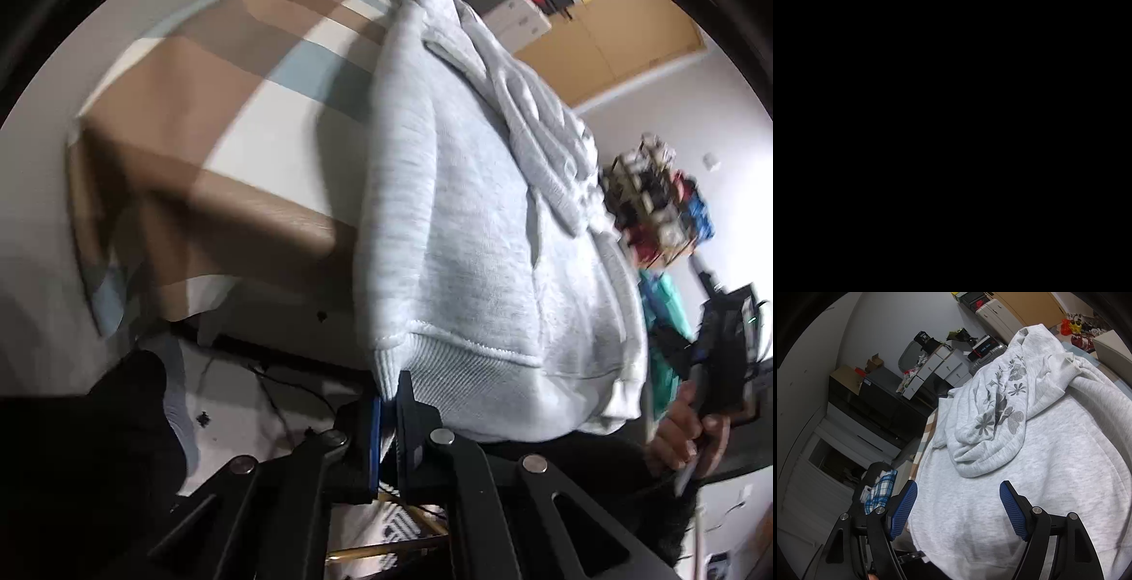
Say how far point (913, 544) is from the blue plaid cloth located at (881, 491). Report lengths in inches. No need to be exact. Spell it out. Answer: Thirteen inches.
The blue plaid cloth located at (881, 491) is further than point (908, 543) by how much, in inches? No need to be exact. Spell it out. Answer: Ten inches.
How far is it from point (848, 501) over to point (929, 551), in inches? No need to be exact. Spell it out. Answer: One hundred twenty inches.
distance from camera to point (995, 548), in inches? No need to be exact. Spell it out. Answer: Five inches.
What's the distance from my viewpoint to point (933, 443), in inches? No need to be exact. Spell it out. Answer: Seventeen inches.
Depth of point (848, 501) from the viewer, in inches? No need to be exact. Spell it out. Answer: Seventy-eight inches.
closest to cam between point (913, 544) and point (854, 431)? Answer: Point (913, 544).
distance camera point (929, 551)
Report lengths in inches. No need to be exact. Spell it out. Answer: Seven inches.
